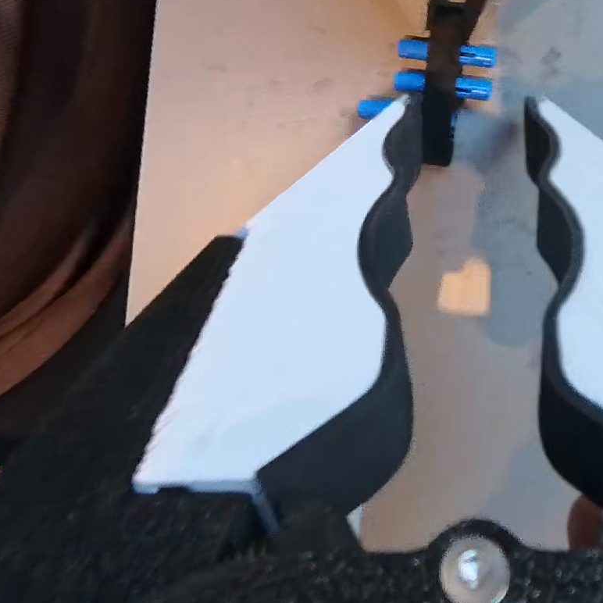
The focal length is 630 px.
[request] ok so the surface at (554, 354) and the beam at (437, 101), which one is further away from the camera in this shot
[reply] beam at (437, 101)
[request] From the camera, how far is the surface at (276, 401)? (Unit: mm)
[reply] 77
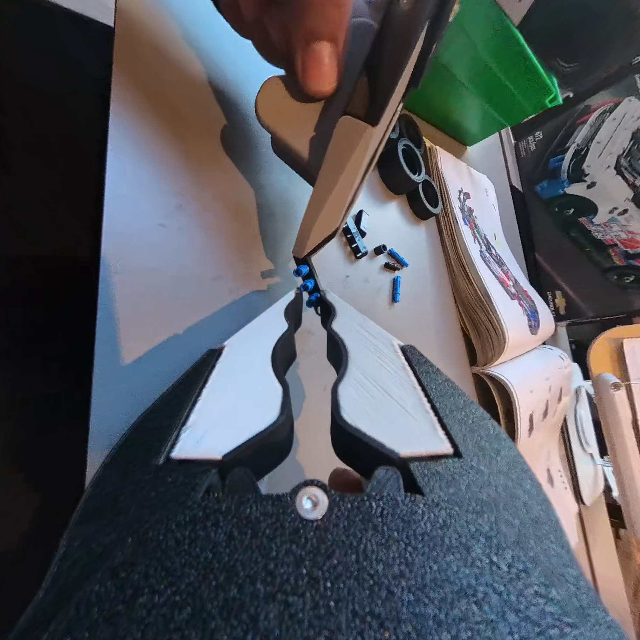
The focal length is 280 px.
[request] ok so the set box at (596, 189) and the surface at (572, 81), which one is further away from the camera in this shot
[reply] set box at (596, 189)
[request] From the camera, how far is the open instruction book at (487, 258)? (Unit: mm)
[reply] 333
